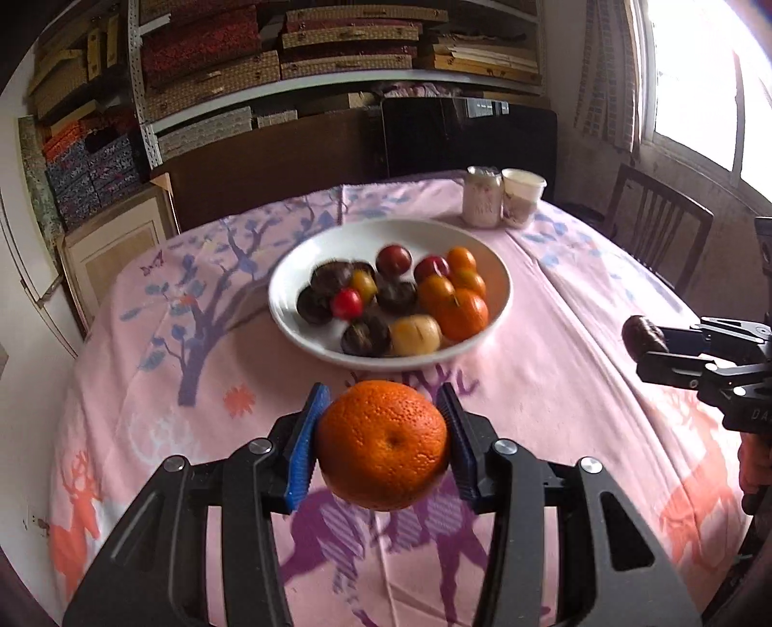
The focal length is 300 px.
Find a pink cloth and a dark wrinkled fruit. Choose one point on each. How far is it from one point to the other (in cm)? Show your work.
Pink cloth: at (186, 366), depth ≈ 26.4 cm
Dark wrinkled fruit: at (314, 310), depth ≈ 26.8 cm
Difference across the image ≈ 15.7 cm
Depth difference = 26.8 - 26.4 = 0.4 cm
Straight-line distance = √(difference across the image² + depth difference²) = √(15.7² + 0.4²) = 15.7 cm
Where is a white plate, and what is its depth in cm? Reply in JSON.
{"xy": [357, 240], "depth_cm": 39.0}
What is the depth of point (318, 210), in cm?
49.9
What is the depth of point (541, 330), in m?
0.278
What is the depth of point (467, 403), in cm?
22.7
